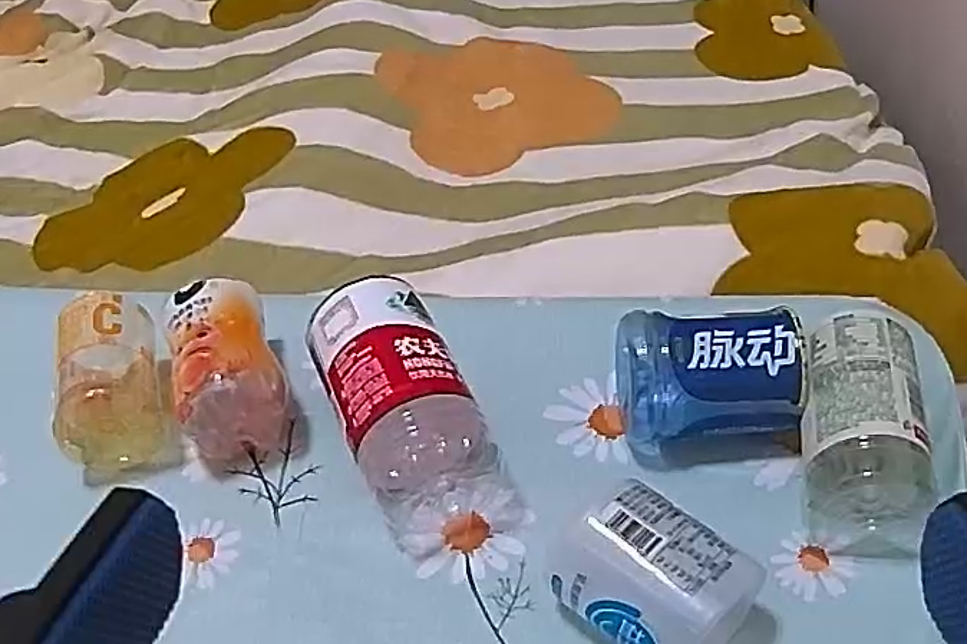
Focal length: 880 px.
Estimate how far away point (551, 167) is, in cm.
93.5
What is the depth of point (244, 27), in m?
1.217
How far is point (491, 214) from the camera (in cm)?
87.0
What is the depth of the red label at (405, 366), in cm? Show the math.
Actual size ≈ 5.9 cm
Opposite edges: (334, 402), (446, 347)
Apparent size = √((446 − 334)² + (402 − 347)²) = 125 px
Depth = focal length × actual size ÷ apparent size = 880 × 5.9 ÷ 125 = 41.5 cm
